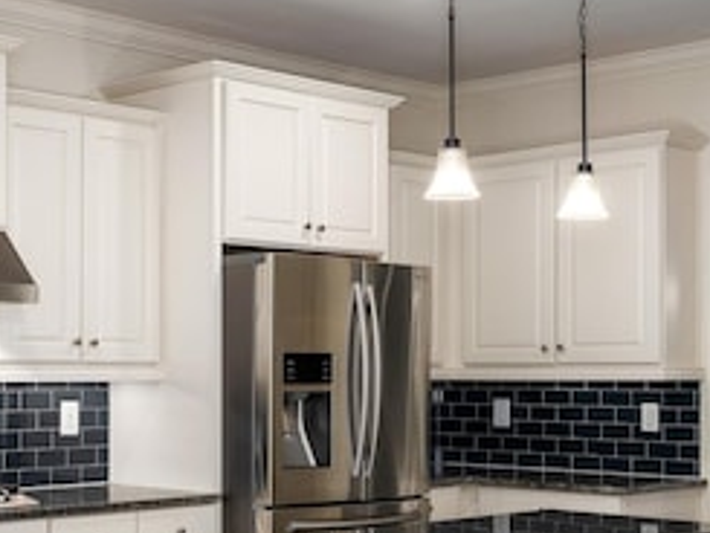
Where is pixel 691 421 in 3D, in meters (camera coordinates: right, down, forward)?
(1.37, 0.65, 6.11)

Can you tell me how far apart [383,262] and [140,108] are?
3.82 ft

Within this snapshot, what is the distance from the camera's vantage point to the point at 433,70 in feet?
21.9

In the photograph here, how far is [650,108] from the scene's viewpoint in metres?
6.33

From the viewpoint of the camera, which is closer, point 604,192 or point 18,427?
point 18,427

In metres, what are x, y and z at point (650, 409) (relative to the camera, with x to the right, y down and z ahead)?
(1.23, 0.61, 6.22)

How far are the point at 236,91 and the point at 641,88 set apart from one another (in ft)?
6.56

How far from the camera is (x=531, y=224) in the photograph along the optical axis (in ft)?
20.6

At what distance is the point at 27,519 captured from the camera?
4298 millimetres

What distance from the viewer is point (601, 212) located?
416 cm

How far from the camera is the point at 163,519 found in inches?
188

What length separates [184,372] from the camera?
203 inches

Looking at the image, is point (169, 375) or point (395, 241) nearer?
point (169, 375)

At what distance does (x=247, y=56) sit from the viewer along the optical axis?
6.06 meters

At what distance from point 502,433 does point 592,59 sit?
5.50 ft

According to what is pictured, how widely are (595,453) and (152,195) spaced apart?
2360 mm

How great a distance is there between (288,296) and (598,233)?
160 cm

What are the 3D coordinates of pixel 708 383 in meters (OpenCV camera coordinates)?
(1.43, 0.49, 6.12)

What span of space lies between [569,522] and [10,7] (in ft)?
8.72

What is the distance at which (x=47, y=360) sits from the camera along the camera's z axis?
484 centimetres

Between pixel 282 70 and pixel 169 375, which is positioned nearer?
pixel 169 375
